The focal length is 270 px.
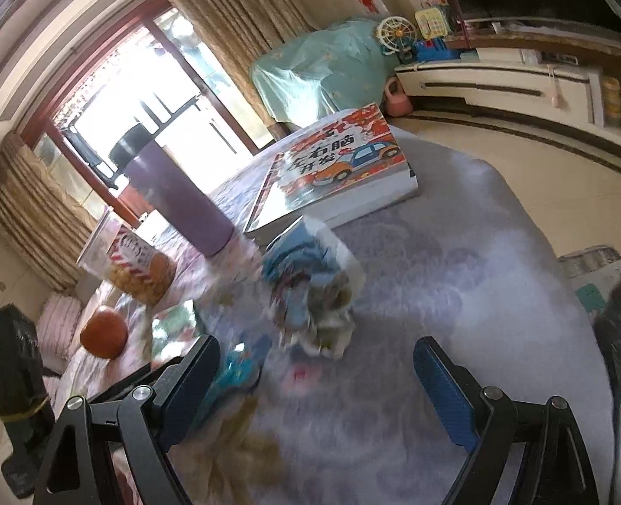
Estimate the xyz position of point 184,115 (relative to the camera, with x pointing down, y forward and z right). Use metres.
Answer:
(-1.652, 2.652, -1.502)

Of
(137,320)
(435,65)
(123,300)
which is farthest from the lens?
(435,65)

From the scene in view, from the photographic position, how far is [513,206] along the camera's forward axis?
13.3 centimetres

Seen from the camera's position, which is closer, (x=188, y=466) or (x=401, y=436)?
(x=401, y=436)

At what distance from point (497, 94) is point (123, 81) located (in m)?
3.289

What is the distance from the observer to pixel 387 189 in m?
0.195

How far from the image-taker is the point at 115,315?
0.354 metres

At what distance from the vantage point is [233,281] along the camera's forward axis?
0.257m

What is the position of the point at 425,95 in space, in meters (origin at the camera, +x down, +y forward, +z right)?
(-0.896, 1.226, 0.644)

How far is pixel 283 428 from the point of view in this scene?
4.85 inches

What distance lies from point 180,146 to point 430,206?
3363 millimetres

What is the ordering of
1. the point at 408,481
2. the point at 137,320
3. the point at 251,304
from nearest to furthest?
the point at 408,481, the point at 251,304, the point at 137,320

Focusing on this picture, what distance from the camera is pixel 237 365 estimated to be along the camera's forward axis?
0.575 feet

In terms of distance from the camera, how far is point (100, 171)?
2.274 meters

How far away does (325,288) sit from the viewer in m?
0.140

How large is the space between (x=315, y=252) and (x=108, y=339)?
1.309 ft

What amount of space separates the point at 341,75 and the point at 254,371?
5.078ft

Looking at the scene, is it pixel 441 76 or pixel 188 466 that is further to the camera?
pixel 441 76

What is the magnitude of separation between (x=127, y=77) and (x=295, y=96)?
2133 millimetres

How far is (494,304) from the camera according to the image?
0.105m

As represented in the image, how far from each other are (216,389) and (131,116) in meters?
3.336

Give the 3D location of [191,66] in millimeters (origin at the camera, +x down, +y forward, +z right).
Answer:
(-1562, 1673, -994)

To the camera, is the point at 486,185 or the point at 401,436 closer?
the point at 401,436
